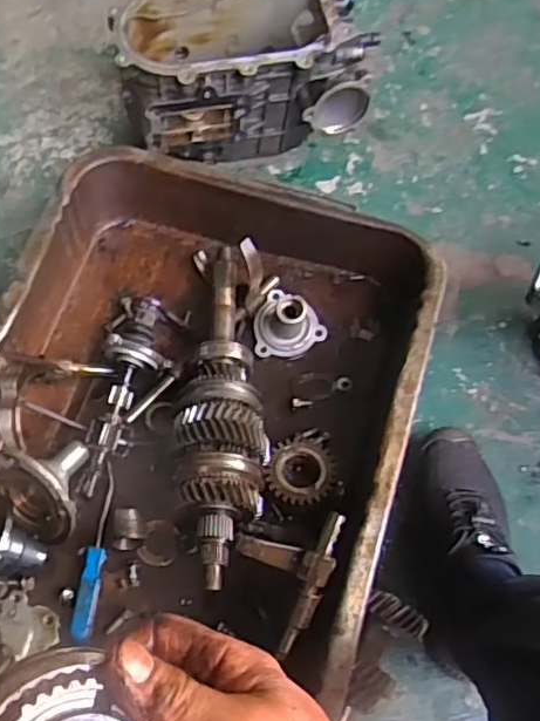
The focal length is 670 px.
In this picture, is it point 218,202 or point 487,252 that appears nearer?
point 218,202

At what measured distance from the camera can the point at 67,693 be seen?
0.705 ft

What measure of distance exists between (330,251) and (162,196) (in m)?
0.206

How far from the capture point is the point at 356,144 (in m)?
0.963

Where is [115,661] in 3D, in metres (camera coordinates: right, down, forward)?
(-0.055, 0.107, 0.221)

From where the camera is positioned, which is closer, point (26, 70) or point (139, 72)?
point (139, 72)

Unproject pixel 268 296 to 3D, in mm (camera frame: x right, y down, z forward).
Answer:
(-6, -73, 834)

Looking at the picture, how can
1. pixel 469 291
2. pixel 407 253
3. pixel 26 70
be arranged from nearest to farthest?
pixel 407 253
pixel 469 291
pixel 26 70

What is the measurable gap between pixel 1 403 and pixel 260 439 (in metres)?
0.268

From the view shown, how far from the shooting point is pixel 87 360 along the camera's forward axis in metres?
0.790

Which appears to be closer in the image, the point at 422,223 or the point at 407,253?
the point at 407,253

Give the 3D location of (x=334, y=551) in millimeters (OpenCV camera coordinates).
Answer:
(57, 175, 606)

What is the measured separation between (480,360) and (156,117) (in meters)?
0.472

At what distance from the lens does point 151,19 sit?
854 mm

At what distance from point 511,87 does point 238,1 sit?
39.7 centimetres

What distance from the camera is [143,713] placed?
0.217m

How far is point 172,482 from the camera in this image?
2.256 feet

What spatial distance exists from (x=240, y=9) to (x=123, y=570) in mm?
664

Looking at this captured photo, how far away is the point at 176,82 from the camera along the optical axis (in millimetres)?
794

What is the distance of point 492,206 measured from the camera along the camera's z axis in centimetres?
93.1

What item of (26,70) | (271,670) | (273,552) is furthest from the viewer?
(26,70)

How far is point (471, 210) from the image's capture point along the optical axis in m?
0.930

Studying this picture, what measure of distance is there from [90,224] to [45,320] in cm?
13.1
